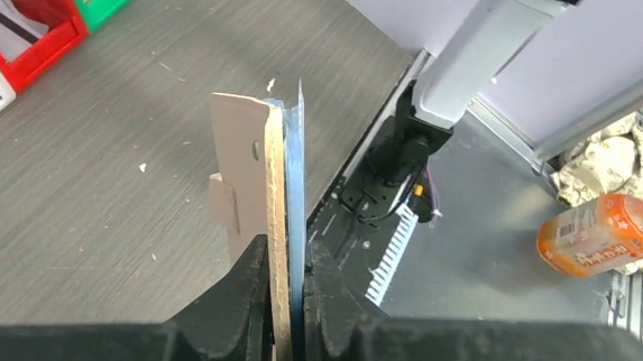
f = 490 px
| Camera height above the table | 502 millimeters |
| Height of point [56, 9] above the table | 43 millimeters |
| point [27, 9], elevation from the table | 15 millimeters |
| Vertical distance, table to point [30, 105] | 0 millimeters |
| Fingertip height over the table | 374 millimeters |
